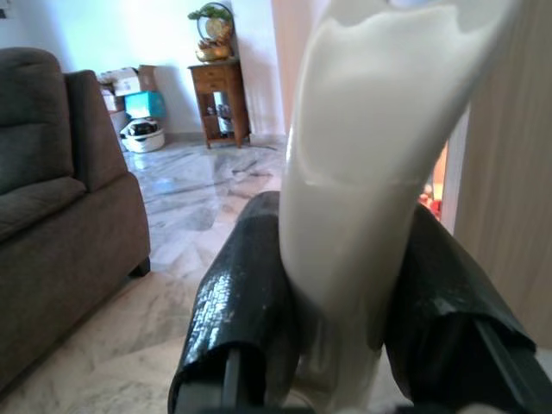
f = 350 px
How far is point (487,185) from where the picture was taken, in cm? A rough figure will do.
It's 82 cm away.
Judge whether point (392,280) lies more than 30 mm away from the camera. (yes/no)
yes
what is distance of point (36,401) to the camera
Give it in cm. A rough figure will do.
It's 103 cm away.
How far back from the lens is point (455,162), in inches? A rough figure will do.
Estimated at 37 in.
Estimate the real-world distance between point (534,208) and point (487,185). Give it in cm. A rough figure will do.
Just about 11 cm.
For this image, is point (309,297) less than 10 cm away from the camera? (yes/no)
yes
